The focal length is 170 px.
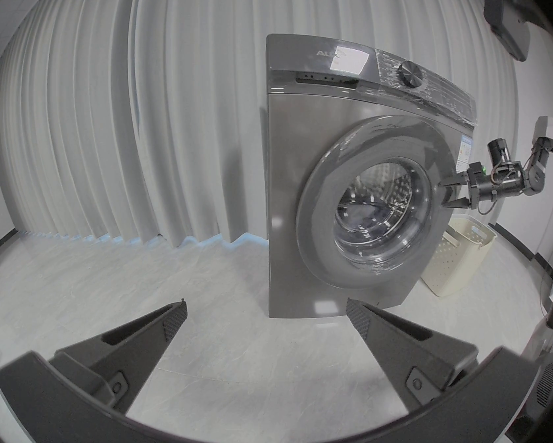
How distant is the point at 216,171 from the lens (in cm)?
81.1

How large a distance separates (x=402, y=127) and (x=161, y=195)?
1.057m

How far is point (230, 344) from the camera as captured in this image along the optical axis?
0.526 m

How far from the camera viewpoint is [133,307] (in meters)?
0.579

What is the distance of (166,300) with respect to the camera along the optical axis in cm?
65.1

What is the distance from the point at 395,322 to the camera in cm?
6.3

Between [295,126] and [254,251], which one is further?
[254,251]

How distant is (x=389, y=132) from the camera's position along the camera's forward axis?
11.43 inches

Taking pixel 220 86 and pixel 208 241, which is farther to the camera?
pixel 208 241

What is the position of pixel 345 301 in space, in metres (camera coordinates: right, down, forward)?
(0.256, 0.297, 0.580)

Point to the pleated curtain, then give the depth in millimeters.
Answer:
[146,129], 625 millimeters

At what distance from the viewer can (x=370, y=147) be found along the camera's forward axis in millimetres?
307

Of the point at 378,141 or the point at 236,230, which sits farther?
the point at 236,230

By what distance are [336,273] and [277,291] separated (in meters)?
0.193

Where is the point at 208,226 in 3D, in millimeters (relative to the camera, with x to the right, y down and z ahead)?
(-430, 36, 1027)

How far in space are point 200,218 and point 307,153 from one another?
835 millimetres

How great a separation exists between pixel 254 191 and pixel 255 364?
79.1 cm

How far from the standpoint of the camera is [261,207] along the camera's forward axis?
95.7 centimetres
